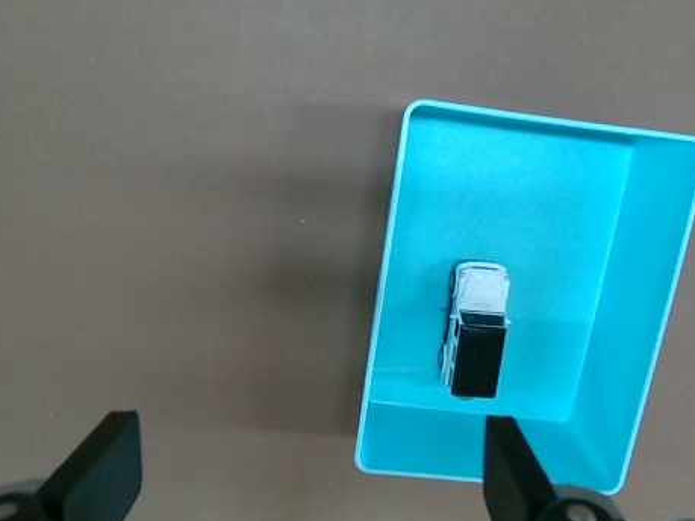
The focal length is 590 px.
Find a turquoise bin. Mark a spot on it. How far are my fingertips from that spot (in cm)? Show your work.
Where the fingertips would meet: at (317, 430), depth ≈ 16.4 cm
Turquoise bin: at (583, 206), depth ≈ 55.9 cm
Forward = object depth − fingertip depth = 55.9 − 16.4 = 39.5 cm
Right of the fingertips ≈ 22.8 cm
Down from the fingertips ≈ -7.0 cm
Straight-line distance = √(forward² + right² + down²) = √(39.5² + 22.8² + (-7.0)²) = 46.1 cm
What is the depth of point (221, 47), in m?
0.522
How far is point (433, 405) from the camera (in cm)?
60.3
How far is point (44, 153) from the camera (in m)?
0.539
